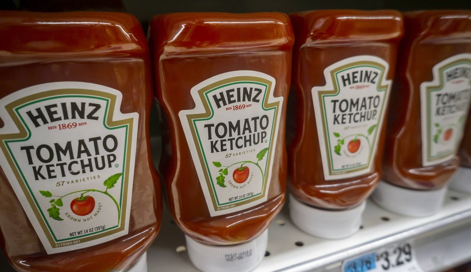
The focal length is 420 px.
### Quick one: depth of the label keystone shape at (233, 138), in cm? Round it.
28 cm

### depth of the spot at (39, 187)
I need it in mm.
248 mm

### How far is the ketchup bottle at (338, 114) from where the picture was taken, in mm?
315 mm

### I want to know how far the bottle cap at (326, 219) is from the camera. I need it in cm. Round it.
34 cm

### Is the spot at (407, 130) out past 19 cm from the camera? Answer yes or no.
yes

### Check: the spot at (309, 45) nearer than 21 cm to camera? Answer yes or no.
no

